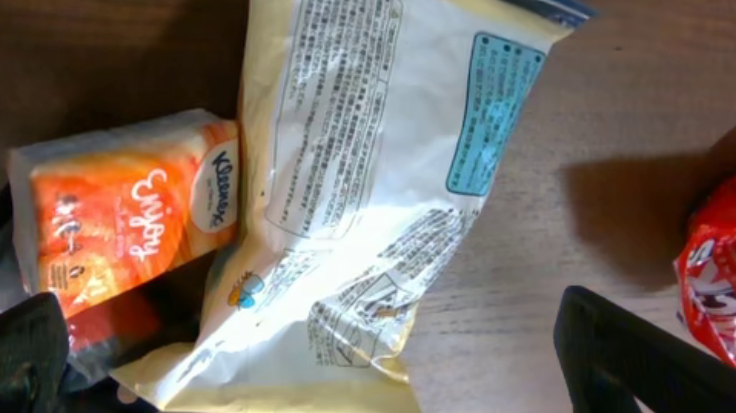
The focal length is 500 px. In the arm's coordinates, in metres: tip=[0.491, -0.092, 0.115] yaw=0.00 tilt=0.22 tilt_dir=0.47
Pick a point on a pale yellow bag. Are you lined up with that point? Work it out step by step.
Pale yellow bag: at (377, 155)
Going straight down, the gripper lands at: (265, 160)
Offset right in the picture ≈ 0.036 m
Offset up in the picture ≈ 0.003 m
Picture right, in the arm's axes = (cos(yaw), sin(yaw)) = (cos(0.00), sin(0.00)) = (1.000, 0.000)
Picture up, in the arm's axes = (-sin(yaw), cos(yaw)) = (0.000, 1.000)
Move = offset right * picture right + offset up * picture up = 0.036 * (1.000, 0.000) + 0.003 * (0.000, 1.000) = (0.036, 0.003) m
New position = tip + move = (0.491, -0.092) + (0.036, 0.003) = (0.527, -0.089) m
Distance to move = sqrt(0.036^2 + 0.003^2) = 0.036 m
Lined up (within 0.02 m)? 0.036 >= 0.02, so no
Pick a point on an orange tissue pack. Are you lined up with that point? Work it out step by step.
Orange tissue pack: at (129, 209)
Going straight down, the gripper lands at: (265, 160)
Offset right in the picture ≈ -0.043 m
Offset up in the picture ≈ -0.011 m
Picture right, in the arm's axes = (cos(yaw), sin(yaw)) = (cos(0.00), sin(0.00)) = (1.000, 0.000)
Picture up, in the arm's axes = (-sin(yaw), cos(yaw)) = (0.000, 1.000)
Move = offset right * picture right + offset up * picture up = -0.043 * (1.000, 0.000) + (-0.011) * (0.000, 1.000) = (-0.043, -0.011) m
New position = tip + move = (0.491, -0.092) + (-0.043, -0.011) = (0.448, -0.103) m
Distance to move = sqrt((-0.043)^2 + (-0.011)^2) = 0.044 m
Lined up (within 0.02 m)? 0.044 >= 0.02, so no
